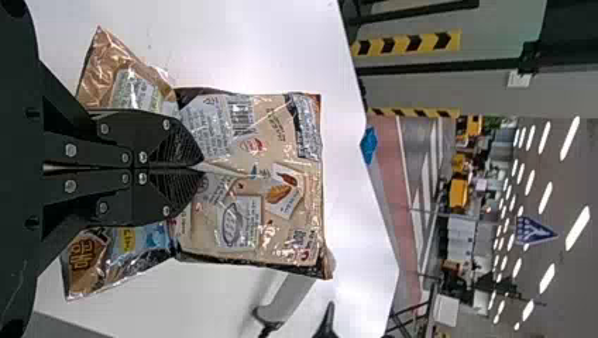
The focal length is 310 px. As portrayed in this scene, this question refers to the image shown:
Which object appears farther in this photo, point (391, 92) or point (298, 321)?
point (391, 92)

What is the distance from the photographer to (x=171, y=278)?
0.32 m

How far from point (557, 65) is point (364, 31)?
59.49 inches

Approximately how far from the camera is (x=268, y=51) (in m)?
0.41

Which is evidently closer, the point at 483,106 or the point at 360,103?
the point at 360,103

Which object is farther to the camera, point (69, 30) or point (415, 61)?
point (415, 61)

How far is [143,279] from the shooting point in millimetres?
295

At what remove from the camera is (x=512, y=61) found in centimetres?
130.3

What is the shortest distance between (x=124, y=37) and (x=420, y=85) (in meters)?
2.50

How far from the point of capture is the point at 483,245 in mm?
6140

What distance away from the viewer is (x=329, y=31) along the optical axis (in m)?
0.55

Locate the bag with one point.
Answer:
(243,244)

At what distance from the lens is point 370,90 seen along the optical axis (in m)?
2.66

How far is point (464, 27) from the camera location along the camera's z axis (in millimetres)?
2154

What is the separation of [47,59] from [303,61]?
34.5 cm

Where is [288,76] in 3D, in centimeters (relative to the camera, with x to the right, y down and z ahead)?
(-1.6, -13.6, 45.8)

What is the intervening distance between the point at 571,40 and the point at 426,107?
1319mm

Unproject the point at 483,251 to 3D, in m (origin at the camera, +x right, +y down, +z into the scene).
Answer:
(3.711, 1.699, 6.128)
